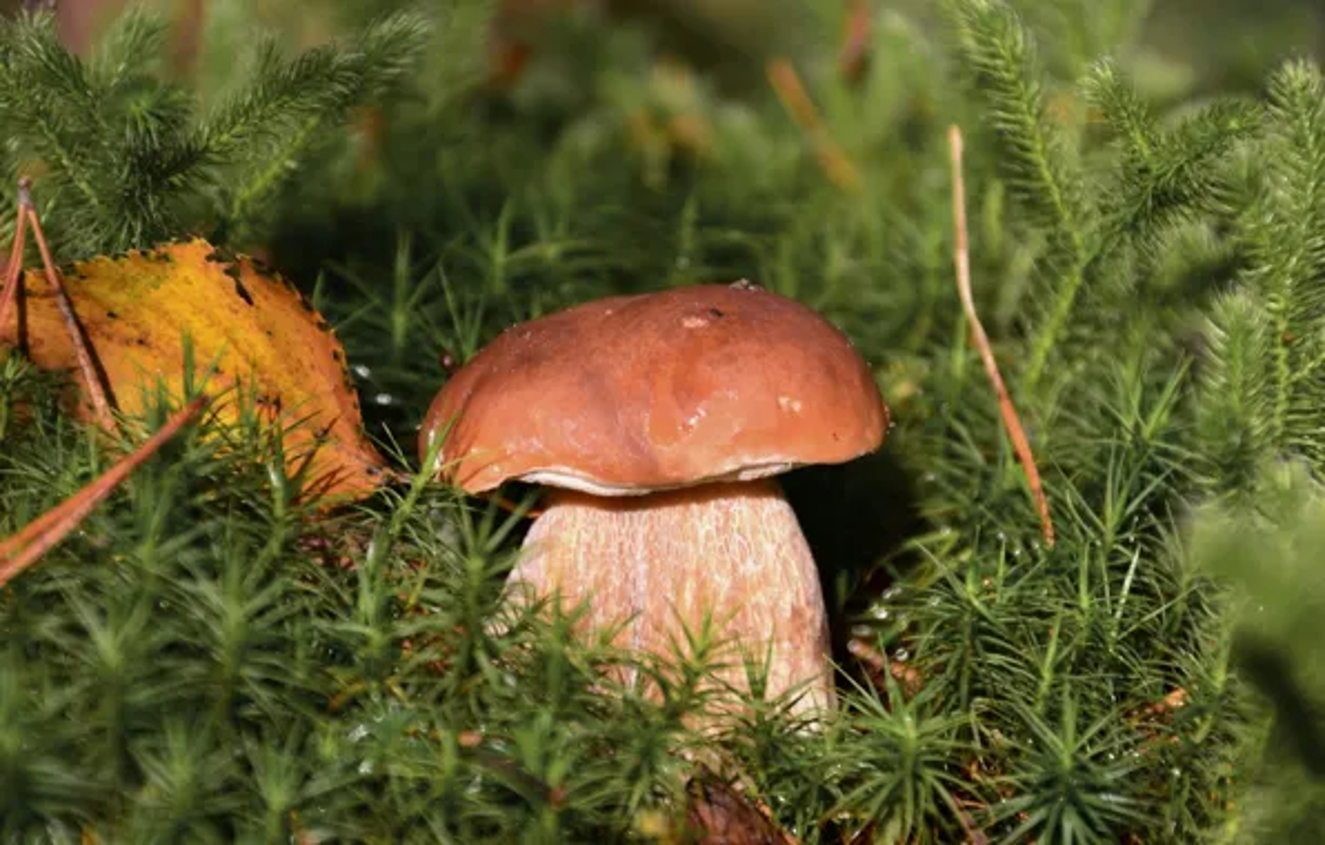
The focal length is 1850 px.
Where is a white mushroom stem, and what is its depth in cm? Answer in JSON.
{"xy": [692, 574], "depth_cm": 27.5}
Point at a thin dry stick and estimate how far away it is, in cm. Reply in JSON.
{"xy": [979, 327], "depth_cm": 29.3}
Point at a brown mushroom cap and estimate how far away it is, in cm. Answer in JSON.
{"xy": [656, 394], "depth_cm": 25.8}
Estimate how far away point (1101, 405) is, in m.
0.318
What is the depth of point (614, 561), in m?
0.277
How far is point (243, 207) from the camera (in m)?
0.312
